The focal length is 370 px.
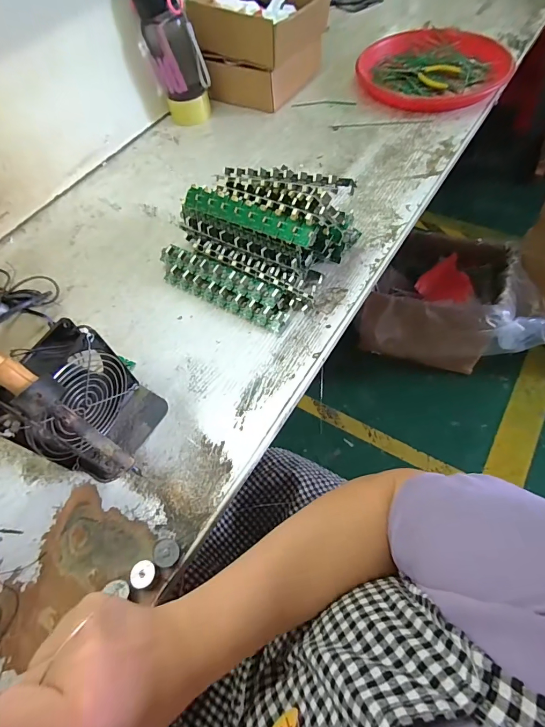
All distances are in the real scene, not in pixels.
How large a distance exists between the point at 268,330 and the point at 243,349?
4.2 cm

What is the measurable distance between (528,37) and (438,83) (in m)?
0.292

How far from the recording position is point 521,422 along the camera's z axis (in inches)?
42.01

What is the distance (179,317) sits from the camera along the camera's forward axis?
1.675ft

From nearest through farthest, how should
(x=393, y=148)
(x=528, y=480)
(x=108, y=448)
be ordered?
1. (x=108, y=448)
2. (x=393, y=148)
3. (x=528, y=480)

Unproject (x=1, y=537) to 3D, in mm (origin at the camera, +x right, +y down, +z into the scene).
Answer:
(-277, 178, 382)

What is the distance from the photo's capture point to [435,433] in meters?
1.085

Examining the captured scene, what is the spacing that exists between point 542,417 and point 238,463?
105.5cm

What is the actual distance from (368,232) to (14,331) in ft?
1.757

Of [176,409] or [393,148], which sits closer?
[176,409]

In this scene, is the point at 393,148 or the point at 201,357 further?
the point at 393,148

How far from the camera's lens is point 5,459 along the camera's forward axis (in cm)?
42.6

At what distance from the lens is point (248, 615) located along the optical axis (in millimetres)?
255

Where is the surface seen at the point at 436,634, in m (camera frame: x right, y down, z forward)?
(0.090, 0.149, 0.205)

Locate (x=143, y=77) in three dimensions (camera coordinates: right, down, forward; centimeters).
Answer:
(-24.8, -55.1, 72.0)

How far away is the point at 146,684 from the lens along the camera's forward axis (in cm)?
20.8

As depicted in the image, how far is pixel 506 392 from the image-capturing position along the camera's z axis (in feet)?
3.664

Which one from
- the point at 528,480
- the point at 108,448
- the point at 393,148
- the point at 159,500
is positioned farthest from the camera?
the point at 528,480

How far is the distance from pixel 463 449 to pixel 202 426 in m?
0.898

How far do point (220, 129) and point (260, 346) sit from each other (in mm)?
525

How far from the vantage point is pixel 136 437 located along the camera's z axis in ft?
1.388

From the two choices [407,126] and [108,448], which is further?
[407,126]

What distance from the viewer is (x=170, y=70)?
2.236 ft
